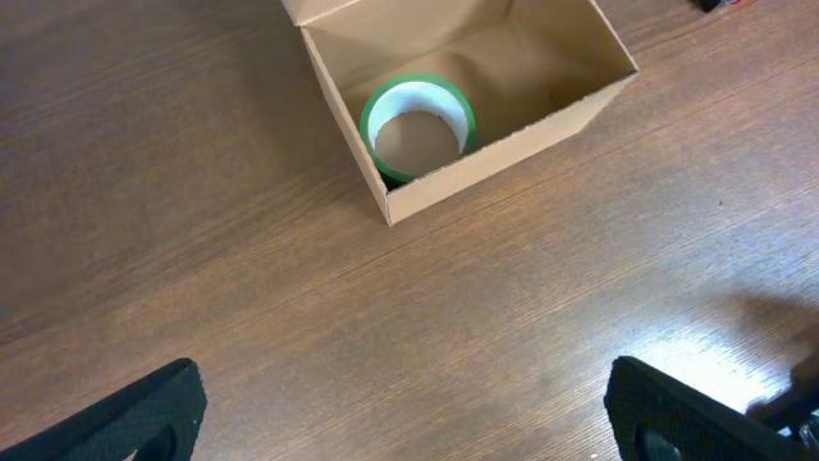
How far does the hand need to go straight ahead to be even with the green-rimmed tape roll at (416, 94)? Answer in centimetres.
30 cm.
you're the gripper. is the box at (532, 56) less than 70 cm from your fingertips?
Yes.
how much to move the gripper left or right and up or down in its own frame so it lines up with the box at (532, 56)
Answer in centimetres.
Right by 11 cm, up by 5 cm.
